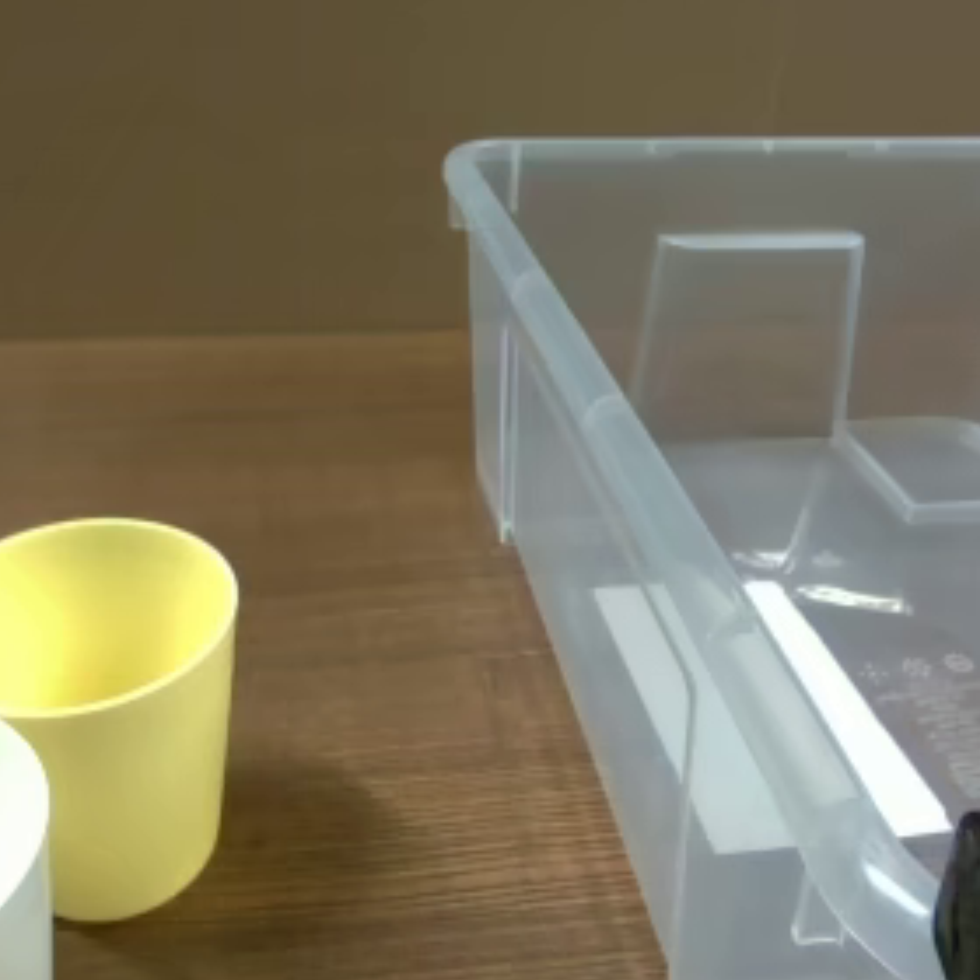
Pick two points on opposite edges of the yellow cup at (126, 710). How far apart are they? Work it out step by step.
True size ≈ 9.8 cm
Edge pixels: (26, 533), (209, 855)
Apparent size = √((209 − 26)² + (855 − 533)²) = 370 px
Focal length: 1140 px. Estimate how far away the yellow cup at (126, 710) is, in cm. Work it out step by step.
Depth = focal length × true size / apparent size = 1140 × 9.8 / 370 = 30.2 cm
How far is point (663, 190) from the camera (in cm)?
45.1
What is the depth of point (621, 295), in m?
0.473
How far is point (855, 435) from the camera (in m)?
0.524
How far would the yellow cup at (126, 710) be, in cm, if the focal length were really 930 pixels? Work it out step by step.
Depth = focal length × true size / apparent size = 930 × 9.8 / 370 = 24.6 cm
